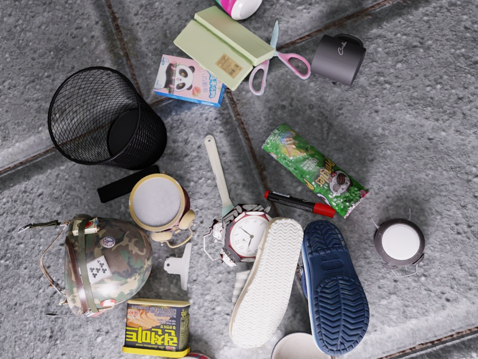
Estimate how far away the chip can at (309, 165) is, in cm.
91.1
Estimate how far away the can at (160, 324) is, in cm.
94.1
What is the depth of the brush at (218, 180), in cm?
98.0
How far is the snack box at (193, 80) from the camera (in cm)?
100.9
